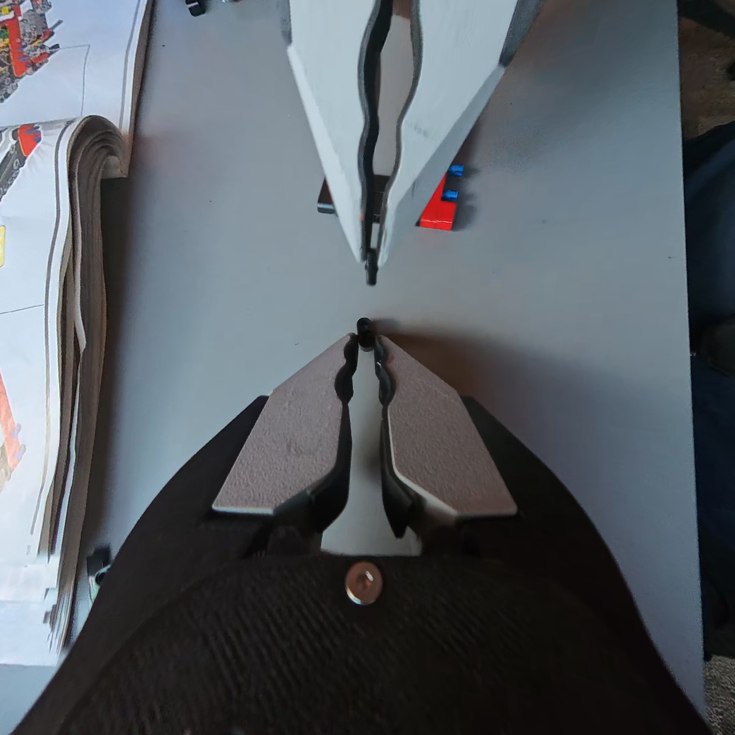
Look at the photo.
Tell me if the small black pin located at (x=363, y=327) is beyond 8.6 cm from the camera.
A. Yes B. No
A
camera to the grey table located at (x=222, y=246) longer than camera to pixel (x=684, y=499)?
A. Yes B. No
A
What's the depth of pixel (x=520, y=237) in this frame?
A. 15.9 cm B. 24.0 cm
A
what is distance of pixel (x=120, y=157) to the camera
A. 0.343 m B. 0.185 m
B
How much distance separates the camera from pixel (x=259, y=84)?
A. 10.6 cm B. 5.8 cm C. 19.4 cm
C
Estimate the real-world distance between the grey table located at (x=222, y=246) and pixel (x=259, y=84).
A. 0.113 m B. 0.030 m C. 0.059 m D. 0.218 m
A
